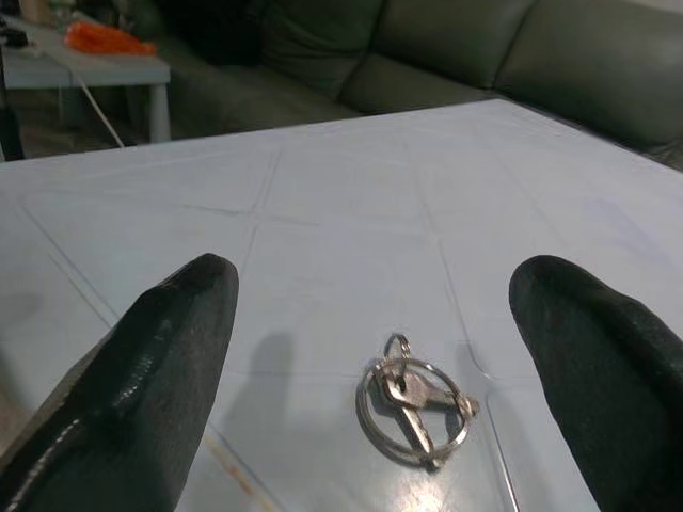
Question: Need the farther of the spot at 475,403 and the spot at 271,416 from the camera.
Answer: spot at 475,403

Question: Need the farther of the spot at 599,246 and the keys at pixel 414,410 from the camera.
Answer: spot at 599,246

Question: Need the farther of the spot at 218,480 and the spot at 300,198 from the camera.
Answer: spot at 300,198

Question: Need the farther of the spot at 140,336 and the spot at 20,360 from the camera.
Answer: spot at 20,360

